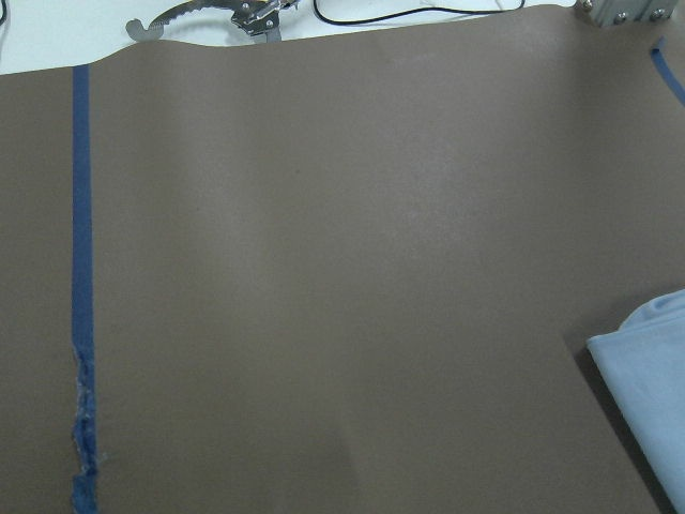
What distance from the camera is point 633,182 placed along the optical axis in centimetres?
30.7

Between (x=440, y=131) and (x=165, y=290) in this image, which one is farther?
(x=440, y=131)

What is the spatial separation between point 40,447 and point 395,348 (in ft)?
0.535

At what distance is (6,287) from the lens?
0.247 meters

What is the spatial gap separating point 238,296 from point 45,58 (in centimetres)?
39.0

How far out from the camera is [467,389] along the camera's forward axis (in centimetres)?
23.7

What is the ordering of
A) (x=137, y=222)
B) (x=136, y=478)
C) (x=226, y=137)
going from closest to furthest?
(x=136, y=478)
(x=137, y=222)
(x=226, y=137)

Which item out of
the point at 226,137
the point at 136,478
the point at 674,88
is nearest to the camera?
the point at 136,478

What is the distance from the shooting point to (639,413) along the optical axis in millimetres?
233

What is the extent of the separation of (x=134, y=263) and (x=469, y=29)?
0.945 feet

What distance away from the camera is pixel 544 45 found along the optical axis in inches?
14.38

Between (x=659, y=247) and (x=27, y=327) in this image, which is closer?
(x=27, y=327)

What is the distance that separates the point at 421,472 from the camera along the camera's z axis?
0.217 metres

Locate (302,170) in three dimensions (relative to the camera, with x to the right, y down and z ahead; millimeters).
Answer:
(-24, -53, 295)

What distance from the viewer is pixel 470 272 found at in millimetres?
268

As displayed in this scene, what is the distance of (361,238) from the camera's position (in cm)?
27.5

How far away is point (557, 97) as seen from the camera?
34.0cm

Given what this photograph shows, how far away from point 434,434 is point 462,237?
0.109 metres

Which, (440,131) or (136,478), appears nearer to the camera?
(136,478)

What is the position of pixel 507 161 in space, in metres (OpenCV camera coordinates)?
(0.102, -0.061, 0.309)

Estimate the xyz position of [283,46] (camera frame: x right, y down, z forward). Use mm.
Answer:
(-42, -149, 347)

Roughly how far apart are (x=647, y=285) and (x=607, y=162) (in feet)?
0.283

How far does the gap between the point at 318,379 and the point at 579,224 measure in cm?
17.6
